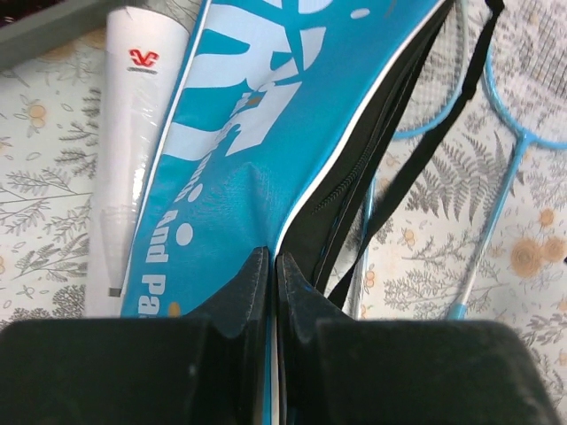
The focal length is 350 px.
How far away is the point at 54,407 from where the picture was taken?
0.094 feet

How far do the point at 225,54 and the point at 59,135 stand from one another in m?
0.160

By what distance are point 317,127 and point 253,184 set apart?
41mm

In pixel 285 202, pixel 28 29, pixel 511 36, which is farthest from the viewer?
pixel 511 36

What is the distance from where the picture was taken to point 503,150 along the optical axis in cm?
39.3

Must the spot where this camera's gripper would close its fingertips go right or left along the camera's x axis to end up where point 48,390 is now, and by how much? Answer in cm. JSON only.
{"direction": "left", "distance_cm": 1.8}

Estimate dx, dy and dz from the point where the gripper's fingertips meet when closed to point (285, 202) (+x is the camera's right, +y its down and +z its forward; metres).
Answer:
(0.005, -0.024, -0.004)

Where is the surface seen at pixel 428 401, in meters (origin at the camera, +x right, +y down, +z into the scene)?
(0.013, 0.016, 0.029)

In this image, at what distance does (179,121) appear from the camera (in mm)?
286

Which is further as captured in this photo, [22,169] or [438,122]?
[438,122]

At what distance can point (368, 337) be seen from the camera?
1.30 inches

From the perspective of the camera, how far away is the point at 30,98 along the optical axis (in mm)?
295

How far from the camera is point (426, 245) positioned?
1.214 ft

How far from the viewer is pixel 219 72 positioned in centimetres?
29.0

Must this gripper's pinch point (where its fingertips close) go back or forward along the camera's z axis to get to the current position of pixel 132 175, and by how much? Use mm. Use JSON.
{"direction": "forward", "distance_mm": 131}

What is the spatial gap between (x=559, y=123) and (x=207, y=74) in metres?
0.414

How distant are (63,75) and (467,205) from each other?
421 mm

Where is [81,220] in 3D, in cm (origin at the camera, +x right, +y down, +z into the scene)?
(-17.0, 0.5, 30.2)

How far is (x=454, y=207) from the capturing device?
1.241 ft

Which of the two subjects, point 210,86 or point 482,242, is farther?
point 482,242

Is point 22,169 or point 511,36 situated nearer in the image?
point 22,169

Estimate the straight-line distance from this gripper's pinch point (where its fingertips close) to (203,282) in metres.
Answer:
0.037

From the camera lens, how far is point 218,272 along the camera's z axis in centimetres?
15.7

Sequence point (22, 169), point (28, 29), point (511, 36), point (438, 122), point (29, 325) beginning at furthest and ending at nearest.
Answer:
point (511, 36), point (438, 122), point (22, 169), point (28, 29), point (29, 325)

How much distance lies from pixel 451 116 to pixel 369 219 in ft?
0.495

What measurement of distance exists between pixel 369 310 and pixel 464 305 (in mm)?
104

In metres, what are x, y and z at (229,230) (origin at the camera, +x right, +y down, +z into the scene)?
(-0.022, 0.007, 0.160)
